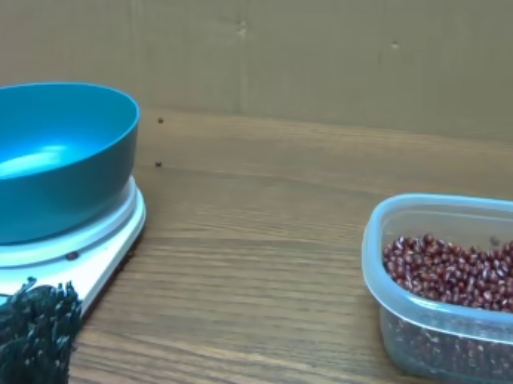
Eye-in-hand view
Operator: Seen in this image, does the blue bowl at (8, 162) lie left or right of the gripper?
(A) left
(B) right
Robot: (A) left
Operator: would the gripper's fingertips end up beyond the blue bowl at (8, 162) after going 180 mm forward?
(A) No
(B) Yes
Robot: (A) No
